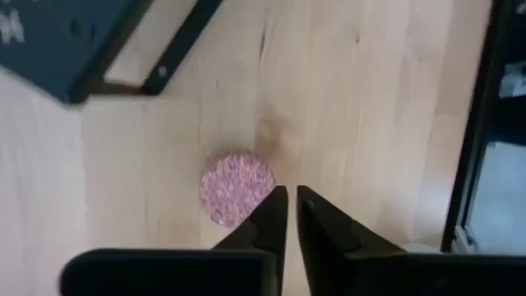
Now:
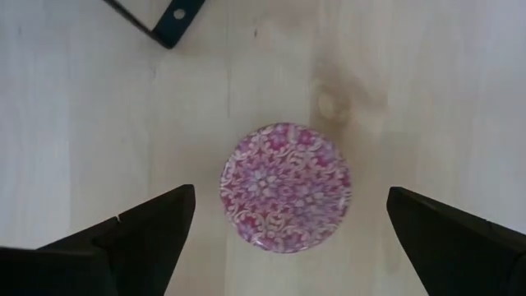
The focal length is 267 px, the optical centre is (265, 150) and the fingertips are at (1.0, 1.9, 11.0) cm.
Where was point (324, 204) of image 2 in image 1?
[261, 200]
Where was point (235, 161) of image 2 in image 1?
[208, 177]
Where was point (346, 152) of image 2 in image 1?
[278, 161]
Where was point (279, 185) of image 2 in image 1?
[235, 190]
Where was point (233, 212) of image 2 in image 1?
[208, 207]
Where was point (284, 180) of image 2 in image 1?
[238, 187]
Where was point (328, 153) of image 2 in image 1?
[263, 170]
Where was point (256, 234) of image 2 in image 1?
[221, 218]
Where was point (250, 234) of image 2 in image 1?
[217, 218]
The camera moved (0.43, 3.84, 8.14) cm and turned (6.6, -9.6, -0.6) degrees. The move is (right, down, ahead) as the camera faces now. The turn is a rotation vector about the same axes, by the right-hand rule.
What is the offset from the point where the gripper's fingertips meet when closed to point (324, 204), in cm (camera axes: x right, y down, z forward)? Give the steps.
Same point in image 1: (261, 200)
Lens distortion: small
With the camera's turn undone = (261, 200) rotated by (-6.6, 9.6, 0.6) degrees = (306, 234)
Disparity in y = 234 − 204 = 30 px
Pixels from centre = 234 − 150 = 84 px
Depth = (focal length × move down − pixels from centre × move ahead) / disparity = (267 × 3.84 − 84 × 8.14) / 30 = (1025.28 − 683.76) / 30 = 341.52 / 30 = 11.4 cm
Right of the camera = (x − centre x) × depth / focal length = (324 − 265) × 11.4 / 267 = 2.5 cm
Down from the camera = (y − centre y) × depth / focal length = (204 − 150) × 11.4 / 267 = 2.3 cm
From the fingertips = (right, down, depth) − fingertips = (2.5, 2.3, 11.4) − (1.0, 1.9, 11.0) = (1.5, 0.4, 0.4) cm
Is that point where the fingertips would close? yes
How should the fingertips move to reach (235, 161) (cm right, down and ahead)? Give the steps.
Same point in image 1: (208, 177)
Lens distortion: small
With the camera's turn undone = (208, 177) rotated by (-6.6, 9.6, 0.6) degrees = (253, 207)
Disparity in y = 207 − 161 = 46 px
Pixels from centre = 207 − 150 = 57 px
Depth = (focal length × move down − pixels from centre × move ahead) / disparity = (267 × 3.84 − 57 × 8.14) / 46 = (1025.28 − 463.98) / 46 = 561.3 / 46 = 12.2 cm
Right of the camera = (x − centre x) × depth / focal length = (235 − 265) × 12.2 / 267 = -1.4 cm
Down from the camera = (y − centre y) × depth / focal length = (161 − 150) × 12.2 / 267 = 0.5 cm
From the fingertips = (right, down, depth) − fingertips = (-1.4, 0.5, 12.2) − (1.0, 1.9, 11.0) = (-2.4, -1.4, 1.2) cm
Is that point where the fingertips would close? no
